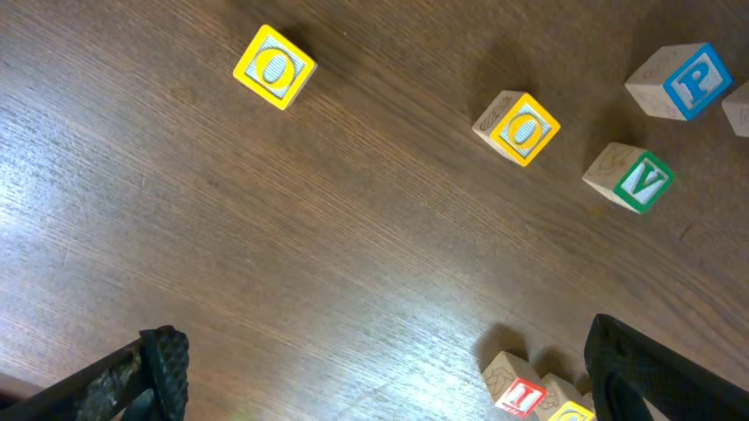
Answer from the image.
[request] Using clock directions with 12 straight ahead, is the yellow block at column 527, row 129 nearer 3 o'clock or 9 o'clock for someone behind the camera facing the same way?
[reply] 3 o'clock
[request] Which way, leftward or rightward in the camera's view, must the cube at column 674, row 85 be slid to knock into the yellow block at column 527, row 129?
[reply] leftward
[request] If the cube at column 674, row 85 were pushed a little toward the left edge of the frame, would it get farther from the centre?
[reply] no
